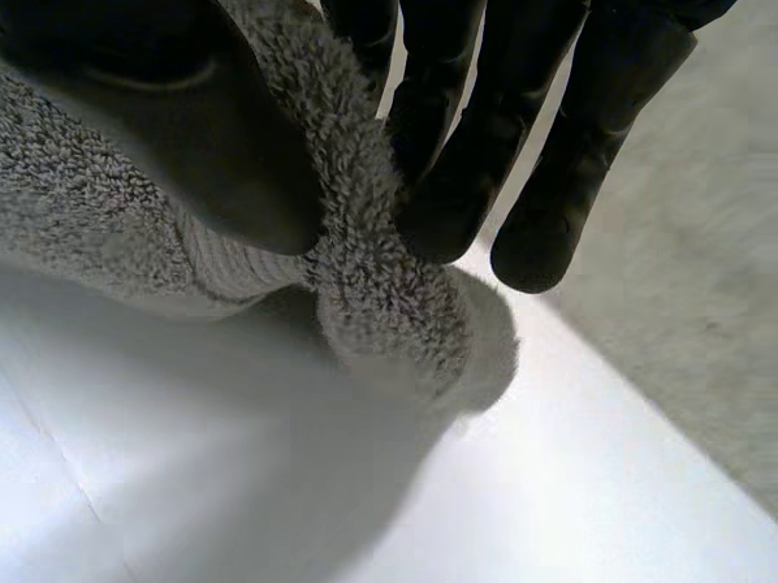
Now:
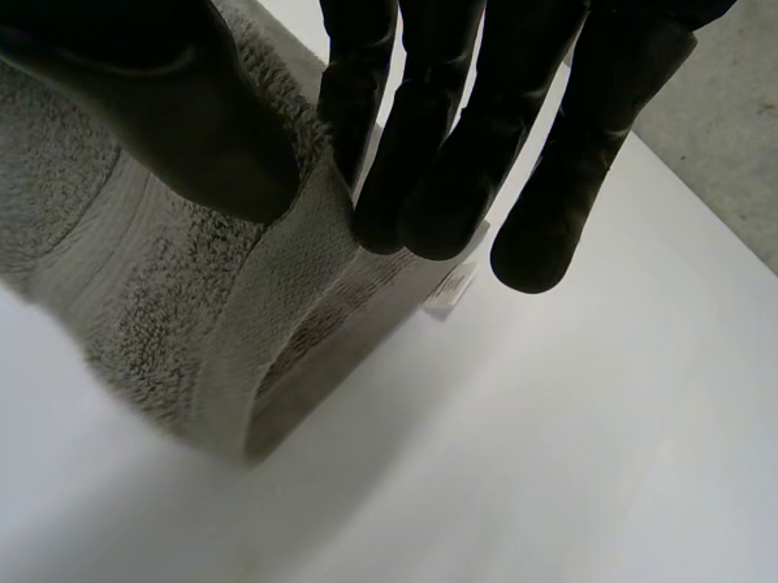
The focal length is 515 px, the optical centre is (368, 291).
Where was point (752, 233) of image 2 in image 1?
[717, 449]
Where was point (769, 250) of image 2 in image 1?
[737, 468]
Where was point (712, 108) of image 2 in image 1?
[659, 323]
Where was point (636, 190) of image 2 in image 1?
[599, 415]
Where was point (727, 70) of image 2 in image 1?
[669, 289]
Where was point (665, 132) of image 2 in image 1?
[616, 341]
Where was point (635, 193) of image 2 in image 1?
[599, 419]
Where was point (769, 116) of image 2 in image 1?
[715, 335]
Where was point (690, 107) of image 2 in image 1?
[637, 320]
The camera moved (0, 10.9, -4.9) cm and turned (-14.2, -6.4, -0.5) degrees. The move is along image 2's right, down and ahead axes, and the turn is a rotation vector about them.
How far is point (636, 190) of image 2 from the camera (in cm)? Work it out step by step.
Match in image 1: (599, 415)
Lens distortion: small
Corrected for the turn = (599, 415) rotated by (14.2, 6.4, 0.5) degrees = (663, 291)
Parallax in y = 291 - 190 = 101 px
Pixels from centre = 291 - 291 = 0 px
Depth = (focal length * move down - pixels from centre * move ahead) / parallax = (515 * 10.9 - 0 * (-4.9)) / 101 = (5613.5 - 0) / 101 = 5613.5 / 101 = 55.6 cm
